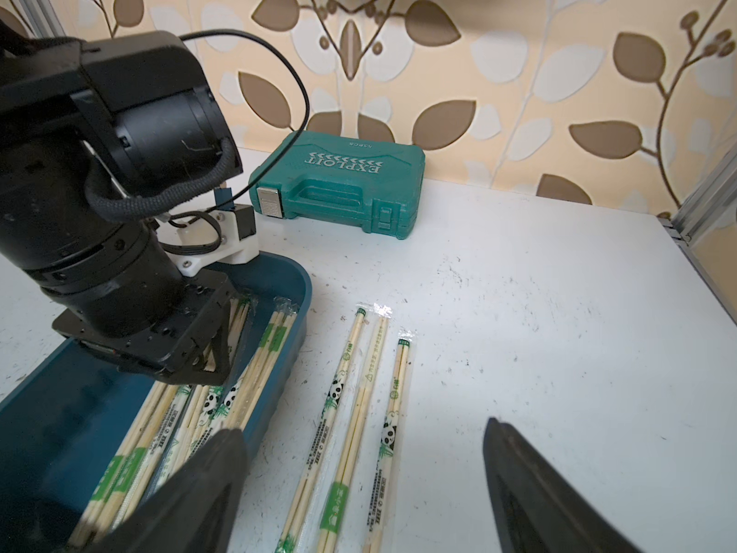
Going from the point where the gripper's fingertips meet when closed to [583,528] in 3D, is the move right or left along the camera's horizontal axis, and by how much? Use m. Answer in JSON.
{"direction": "right", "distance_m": 0.045}

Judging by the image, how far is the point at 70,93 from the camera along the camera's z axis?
12.2 cm

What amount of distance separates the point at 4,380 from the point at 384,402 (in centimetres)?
35.0

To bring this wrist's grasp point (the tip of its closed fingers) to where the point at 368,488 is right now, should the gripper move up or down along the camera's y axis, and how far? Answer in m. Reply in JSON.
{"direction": "down", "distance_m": 0.101}

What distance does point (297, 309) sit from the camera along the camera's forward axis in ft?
1.087

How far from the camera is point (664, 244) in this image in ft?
1.584

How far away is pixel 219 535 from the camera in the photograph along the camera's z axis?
84mm

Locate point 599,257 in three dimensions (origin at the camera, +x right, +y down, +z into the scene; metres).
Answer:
(0.325, -0.025, 0.450)

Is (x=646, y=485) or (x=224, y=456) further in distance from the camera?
(x=646, y=485)

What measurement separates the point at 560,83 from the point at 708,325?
1.167 feet

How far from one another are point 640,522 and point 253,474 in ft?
0.949

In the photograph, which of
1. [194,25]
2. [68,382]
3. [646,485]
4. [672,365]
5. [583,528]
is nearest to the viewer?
[583,528]

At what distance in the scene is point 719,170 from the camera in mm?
481

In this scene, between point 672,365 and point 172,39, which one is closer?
point 172,39

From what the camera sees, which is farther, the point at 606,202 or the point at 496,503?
the point at 606,202

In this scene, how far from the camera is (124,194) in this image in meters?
0.151

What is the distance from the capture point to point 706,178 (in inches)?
19.46

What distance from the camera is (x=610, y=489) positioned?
24.9 centimetres

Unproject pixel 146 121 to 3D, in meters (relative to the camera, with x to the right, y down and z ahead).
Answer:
(-0.103, -0.067, 0.139)

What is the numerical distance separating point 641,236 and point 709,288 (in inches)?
4.17

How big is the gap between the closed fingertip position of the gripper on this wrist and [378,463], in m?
0.178

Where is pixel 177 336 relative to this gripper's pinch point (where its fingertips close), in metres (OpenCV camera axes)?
(-0.117, -0.014, 0.094)

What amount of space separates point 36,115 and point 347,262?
12.28 inches

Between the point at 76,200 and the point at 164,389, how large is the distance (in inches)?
7.38

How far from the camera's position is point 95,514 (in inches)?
8.21

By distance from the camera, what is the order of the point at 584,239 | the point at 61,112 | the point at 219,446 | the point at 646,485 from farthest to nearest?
the point at 584,239, the point at 646,485, the point at 61,112, the point at 219,446

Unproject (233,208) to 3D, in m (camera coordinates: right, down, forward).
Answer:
(-0.115, -0.054, 0.259)
